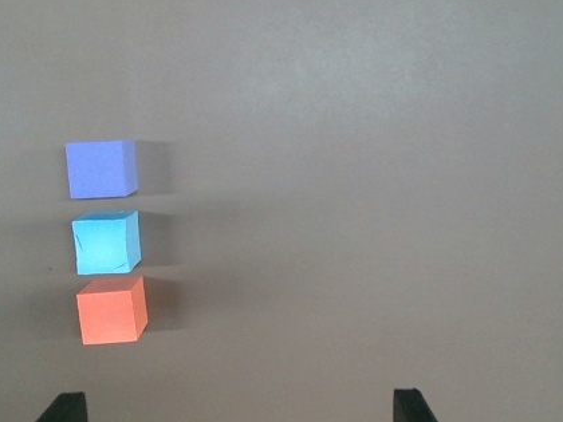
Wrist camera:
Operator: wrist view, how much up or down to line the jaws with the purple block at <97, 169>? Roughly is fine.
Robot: Up 0.06 metres
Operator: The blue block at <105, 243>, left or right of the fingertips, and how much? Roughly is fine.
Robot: Left 0.17 metres
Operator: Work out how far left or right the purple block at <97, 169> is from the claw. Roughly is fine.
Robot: Left 0.18 metres
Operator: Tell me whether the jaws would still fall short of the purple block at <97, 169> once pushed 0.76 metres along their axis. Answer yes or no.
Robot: No
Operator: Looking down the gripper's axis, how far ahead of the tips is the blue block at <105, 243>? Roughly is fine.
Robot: 0.41 metres
